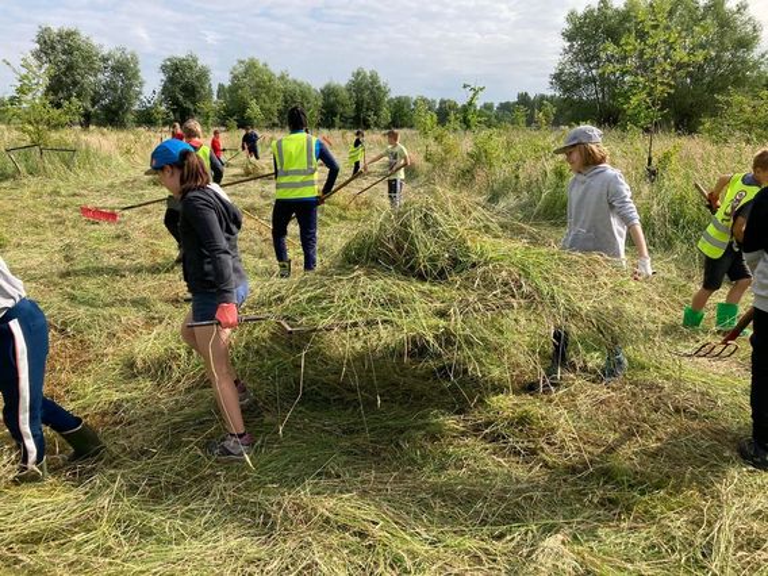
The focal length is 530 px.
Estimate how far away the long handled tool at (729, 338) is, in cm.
275.6
